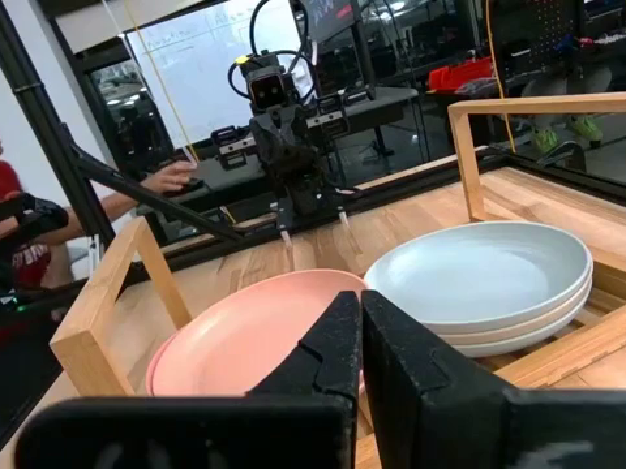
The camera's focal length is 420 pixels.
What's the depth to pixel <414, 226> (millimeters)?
632 mm from the camera.
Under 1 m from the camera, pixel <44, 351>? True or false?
True
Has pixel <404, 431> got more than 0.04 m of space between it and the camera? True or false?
True
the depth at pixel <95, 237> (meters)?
It's 0.726 m away.
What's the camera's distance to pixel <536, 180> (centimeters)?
Maybe 64.7 cm.
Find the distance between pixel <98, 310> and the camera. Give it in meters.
About 0.216 m.
